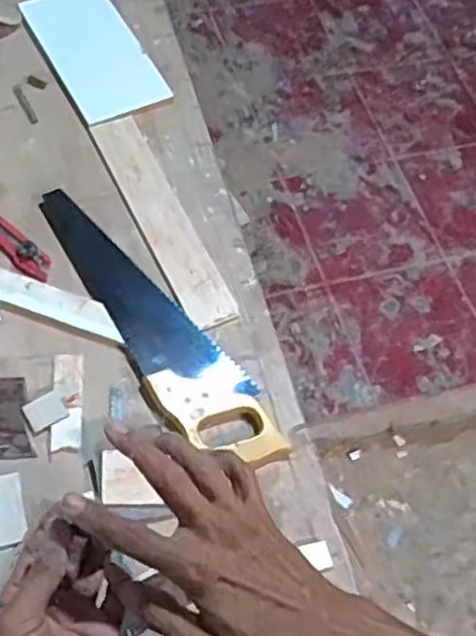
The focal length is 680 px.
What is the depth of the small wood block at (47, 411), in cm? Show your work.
Edges: (25, 417), (65, 396)
True size ≈ 4.9 cm
Apparent size = sqrt((65 - 25)^2 + (417 - 396)^2) = 45 px
Distance = focal length * true size / apparent size = 680 * 4.9 / 45 = 74.0 cm
